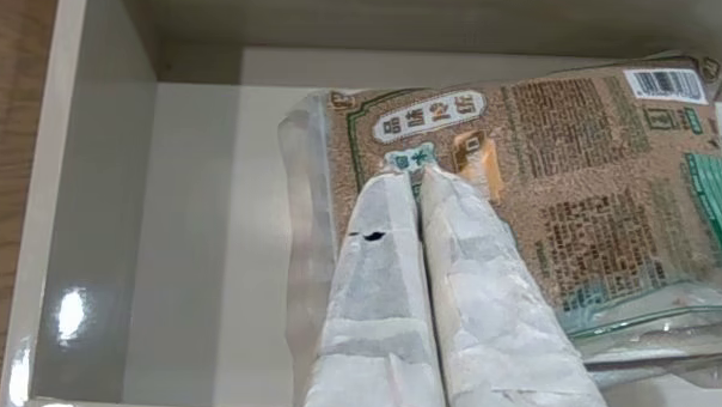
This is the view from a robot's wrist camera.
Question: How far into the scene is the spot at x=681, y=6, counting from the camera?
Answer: 50.6 cm

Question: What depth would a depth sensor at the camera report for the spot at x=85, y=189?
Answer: 43.0 cm

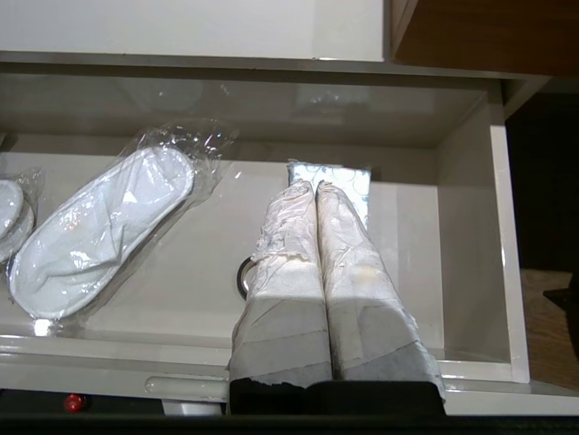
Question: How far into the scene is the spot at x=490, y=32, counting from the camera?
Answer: 30.7 cm

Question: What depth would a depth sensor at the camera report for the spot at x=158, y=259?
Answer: 52.2 cm

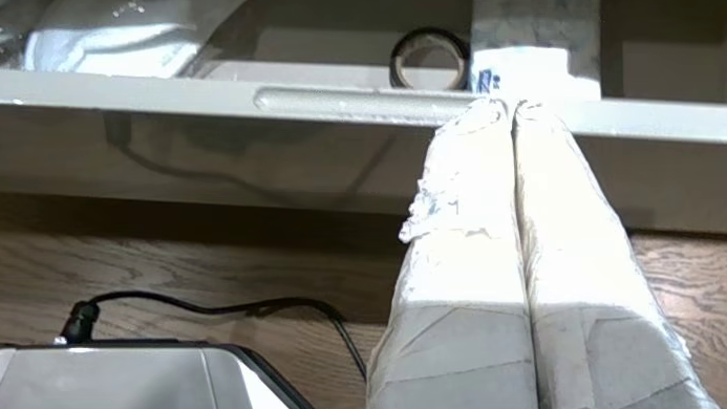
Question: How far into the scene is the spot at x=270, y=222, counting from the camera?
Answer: 95.0 cm

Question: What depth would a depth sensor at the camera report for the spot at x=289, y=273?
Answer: 93.1 cm

